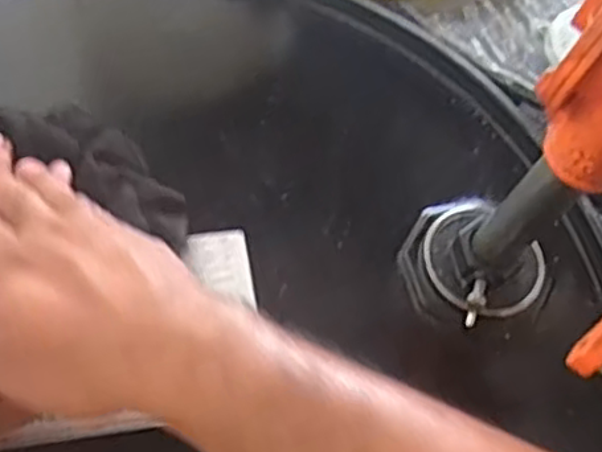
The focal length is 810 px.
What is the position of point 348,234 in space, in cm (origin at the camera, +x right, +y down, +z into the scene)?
(2.7, 0.5, 47.0)

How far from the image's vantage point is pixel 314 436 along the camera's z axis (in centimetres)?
28.2

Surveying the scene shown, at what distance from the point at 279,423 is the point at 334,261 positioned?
18.5 cm

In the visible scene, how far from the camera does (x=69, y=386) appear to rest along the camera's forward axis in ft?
1.04

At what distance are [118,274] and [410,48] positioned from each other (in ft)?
0.94

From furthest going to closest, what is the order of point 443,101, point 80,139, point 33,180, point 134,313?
point 443,101 > point 80,139 > point 33,180 > point 134,313

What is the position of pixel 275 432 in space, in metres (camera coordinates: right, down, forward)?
(-0.009, 0.072, 0.285)

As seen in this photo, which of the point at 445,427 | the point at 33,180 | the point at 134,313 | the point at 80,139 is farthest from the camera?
the point at 80,139

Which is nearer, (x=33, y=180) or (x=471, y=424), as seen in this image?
(x=471, y=424)

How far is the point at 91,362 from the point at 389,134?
26.6 cm

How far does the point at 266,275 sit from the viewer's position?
0.45 metres

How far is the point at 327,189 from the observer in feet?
1.57

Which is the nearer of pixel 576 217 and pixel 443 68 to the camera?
pixel 576 217

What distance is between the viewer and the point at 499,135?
0.52 m

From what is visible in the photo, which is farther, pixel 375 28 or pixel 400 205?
pixel 375 28

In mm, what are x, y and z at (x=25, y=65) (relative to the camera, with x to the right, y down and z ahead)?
(-331, -193, 964)

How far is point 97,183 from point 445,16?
0.26m

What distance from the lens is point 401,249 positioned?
470 millimetres

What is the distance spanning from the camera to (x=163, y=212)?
0.46 meters

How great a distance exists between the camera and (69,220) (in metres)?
0.39

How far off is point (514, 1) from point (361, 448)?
1.285 feet

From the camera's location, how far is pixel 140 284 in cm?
33.7
